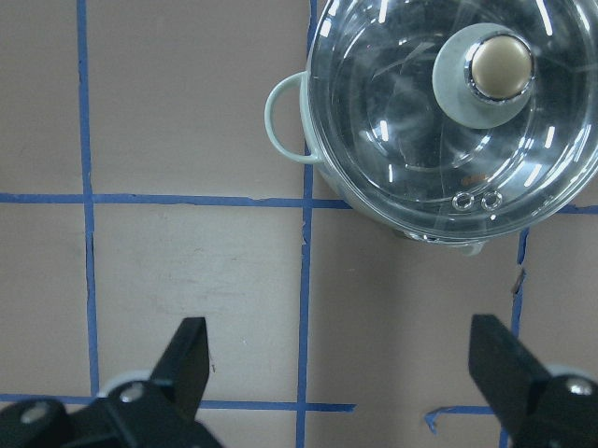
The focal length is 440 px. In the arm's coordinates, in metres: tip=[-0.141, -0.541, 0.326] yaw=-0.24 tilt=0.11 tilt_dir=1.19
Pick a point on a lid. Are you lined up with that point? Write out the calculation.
Lid: at (453, 106)
Spot straight below the gripper: (319, 229)
Gap right in the picture ~ 0.088 m
Gap up in the picture ~ 0.102 m
Picture right, in the arm's axes = (cos(yaw), sin(yaw)) = (cos(-0.24), sin(-0.24)) = (0.971, -0.238)
Picture up, in the arm's axes = (-sin(yaw), cos(yaw)) = (0.238, 0.971)
Move = gap right * picture right + gap up * picture up = 0.088 * (0.971, -0.238) + 0.102 * (0.238, 0.971) = (0.110, 0.078) m
Target = tip + move = (-0.141, -0.541) + (0.110, 0.078) = (-0.031, -0.463) m
Length of the move = sqrt(0.110**2 + 0.078**2) = 0.135 m
Lined up (within 0.02 m)? 0.135 >= 0.02, so no
